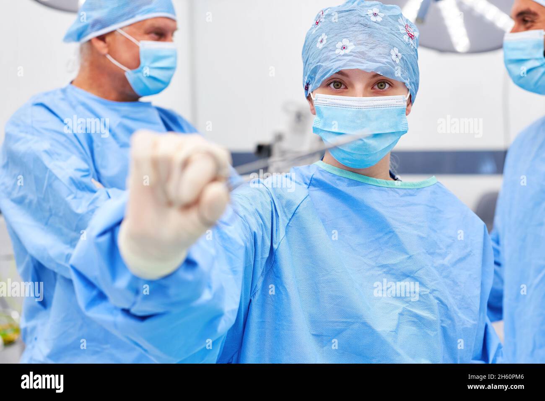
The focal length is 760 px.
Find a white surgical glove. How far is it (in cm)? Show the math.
Location: (170, 199)
Edge pixels: (141, 277), (194, 134)
Apparent size = sqrt((194 - 141)**2 + (277 - 134)**2) = 153 px
Physical size ~ 13.7 cm
Depth = focal length * physical size / apparent size = 760 * 13.7 / 153 = 68.1 cm
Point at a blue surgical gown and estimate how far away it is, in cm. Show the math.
Location: (305, 277)
Edge pixels: (76, 290), (492, 270)
Apparent size = sqrt((492 - 76)**2 + (290 - 270)**2) = 416 px
Physical size ~ 54.3 cm
Depth = focal length * physical size / apparent size = 760 * 54.3 / 416 = 99.2 cm
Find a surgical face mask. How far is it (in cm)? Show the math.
Location: (361, 121)
Edge pixels: (314, 123), (408, 128)
Apparent size = sqrt((408 - 314)**2 + (128 - 123)**2) = 94 px
Physical size ~ 12.8 cm
Depth = focal length * physical size / apparent size = 760 * 12.8 / 94 = 103.5 cm
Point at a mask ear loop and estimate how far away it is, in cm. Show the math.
Location: (116, 61)
Edge pixels: (118, 66), (128, 34)
Apparent size = sqrt((128 - 118)**2 + (66 - 34)**2) = 34 px
Physical size ~ 6.0 cm
Depth = focal length * physical size / apparent size = 760 * 6.0 / 34 = 134.1 cm
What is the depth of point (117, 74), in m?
1.36
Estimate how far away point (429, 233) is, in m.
1.07
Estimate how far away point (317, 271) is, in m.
1.00
